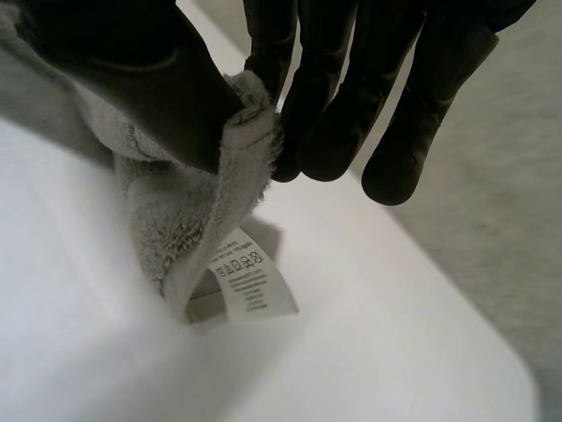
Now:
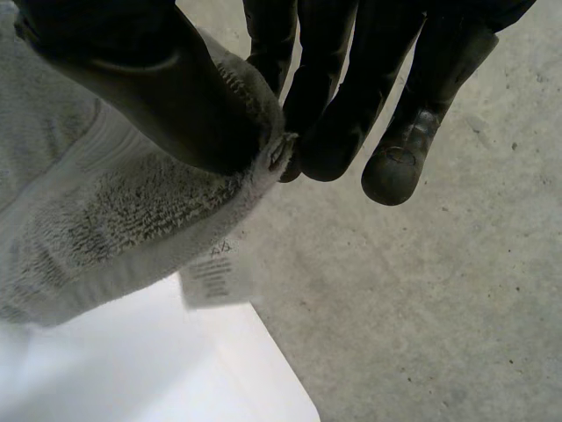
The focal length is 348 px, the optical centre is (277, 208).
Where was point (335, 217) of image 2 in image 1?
[517, 106]
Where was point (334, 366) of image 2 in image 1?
[539, 300]
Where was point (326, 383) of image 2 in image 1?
[529, 323]
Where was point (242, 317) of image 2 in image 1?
[407, 251]
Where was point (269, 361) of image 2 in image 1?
[448, 299]
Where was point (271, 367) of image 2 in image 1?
[453, 305]
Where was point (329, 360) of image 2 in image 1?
[531, 293]
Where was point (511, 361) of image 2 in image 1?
out of view
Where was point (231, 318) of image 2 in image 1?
[395, 251]
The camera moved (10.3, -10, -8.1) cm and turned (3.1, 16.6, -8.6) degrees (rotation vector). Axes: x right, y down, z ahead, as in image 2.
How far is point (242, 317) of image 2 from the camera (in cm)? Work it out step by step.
In image 1: (407, 251)
Lens distortion: small
With the camera's turn undone = (407, 251) rotated by (-3.1, -16.6, 8.6) degrees = (293, 278)
Disparity in x = 293 - 242 = 51 px
Pixels from centre = 293 - 277 = 16 px
Depth = (focal length · move right - pixels from centre · move ahead) / disparity = (348 · 10.3 - 16 · (-8.1)) / 51 = (3584.4 - (-129.6)) / 51 = 3714 / 51 = 72.8 cm
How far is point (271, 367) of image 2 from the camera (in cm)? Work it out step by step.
In image 1: (453, 305)
Lens distortion: small
With the camera's turn undone = (453, 305) rotated by (-3.1, -16.6, 8.6) degrees = (326, 332)
Disparity in x = 326 - 271 = 55 px
Pixels from centre = 326 - 277 = 49 px
Depth = (focal length · move right - pixels from centre · move ahead) / disparity = (348 · 10.3 - 49 · (-8.1)) / 55 = (3584.4 - (-396.9)) / 55 = 3981.3 / 55 = 72.4 cm
